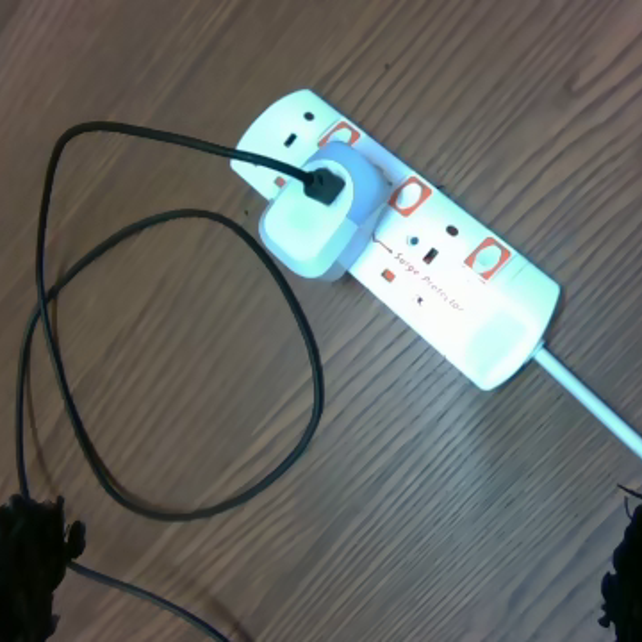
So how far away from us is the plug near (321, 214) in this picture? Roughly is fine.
0.29m
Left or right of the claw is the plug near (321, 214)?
left
